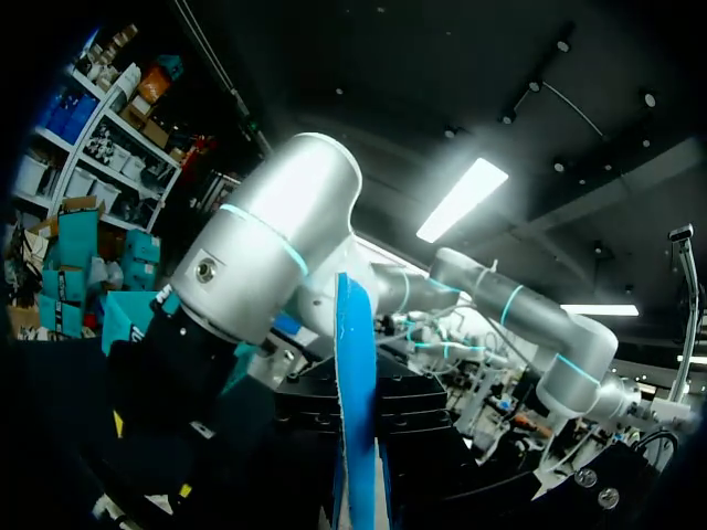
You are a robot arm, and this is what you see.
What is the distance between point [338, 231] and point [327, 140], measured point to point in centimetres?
8.7 centimetres

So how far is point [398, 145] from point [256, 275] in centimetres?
301.7 centimetres

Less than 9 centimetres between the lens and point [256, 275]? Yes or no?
No

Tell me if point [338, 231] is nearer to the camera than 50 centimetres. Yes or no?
Yes

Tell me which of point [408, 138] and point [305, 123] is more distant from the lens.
Point [305, 123]

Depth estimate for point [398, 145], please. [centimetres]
263.5 centimetres

